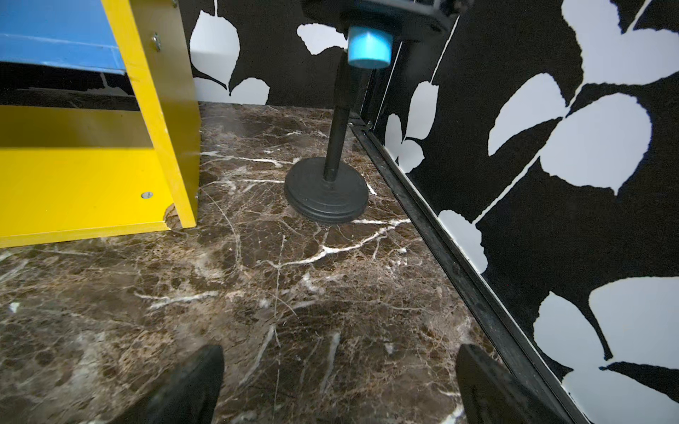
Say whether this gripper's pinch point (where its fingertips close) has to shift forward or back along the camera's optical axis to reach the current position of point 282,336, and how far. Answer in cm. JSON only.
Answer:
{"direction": "forward", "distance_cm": 9.7}

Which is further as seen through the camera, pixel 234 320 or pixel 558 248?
pixel 558 248

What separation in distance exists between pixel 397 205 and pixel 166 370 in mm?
287

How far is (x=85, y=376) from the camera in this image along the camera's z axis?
152mm

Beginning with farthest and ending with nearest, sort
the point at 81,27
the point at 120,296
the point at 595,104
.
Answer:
the point at 595,104, the point at 120,296, the point at 81,27

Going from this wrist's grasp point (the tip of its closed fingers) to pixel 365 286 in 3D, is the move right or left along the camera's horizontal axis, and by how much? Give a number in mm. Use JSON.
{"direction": "right", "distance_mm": 28}

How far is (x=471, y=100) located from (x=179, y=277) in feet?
1.32

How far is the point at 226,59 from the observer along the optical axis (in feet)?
1.32

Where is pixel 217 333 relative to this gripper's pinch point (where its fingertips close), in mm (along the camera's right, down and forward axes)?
(-93, 32, 89)

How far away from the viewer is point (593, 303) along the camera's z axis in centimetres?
24.0

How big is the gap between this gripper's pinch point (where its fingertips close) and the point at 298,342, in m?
0.11

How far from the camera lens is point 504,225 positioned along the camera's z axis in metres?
0.31

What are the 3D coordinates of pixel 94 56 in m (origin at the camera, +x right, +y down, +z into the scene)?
(-0.134, -0.084, 0.132)

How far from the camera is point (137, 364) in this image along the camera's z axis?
0.16m

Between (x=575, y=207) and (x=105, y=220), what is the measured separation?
1.499ft

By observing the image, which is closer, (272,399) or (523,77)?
(272,399)

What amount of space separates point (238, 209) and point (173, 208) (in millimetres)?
61

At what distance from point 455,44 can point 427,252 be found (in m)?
0.29

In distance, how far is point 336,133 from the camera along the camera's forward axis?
0.839 feet

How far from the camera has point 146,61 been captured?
0.14 meters

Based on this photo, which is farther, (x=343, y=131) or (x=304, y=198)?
(x=304, y=198)

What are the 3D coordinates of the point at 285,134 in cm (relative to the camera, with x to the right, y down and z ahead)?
(-8.4, -12.8, 39.3)

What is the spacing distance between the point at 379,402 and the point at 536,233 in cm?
25.2

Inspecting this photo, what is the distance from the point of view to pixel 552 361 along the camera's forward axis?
0.27m

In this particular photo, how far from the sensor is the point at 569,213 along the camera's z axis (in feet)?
0.82

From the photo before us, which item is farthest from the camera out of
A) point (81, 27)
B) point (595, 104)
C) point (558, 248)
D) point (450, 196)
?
point (450, 196)

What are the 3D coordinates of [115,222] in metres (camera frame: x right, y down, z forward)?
(-0.199, 0.004, 0.214)
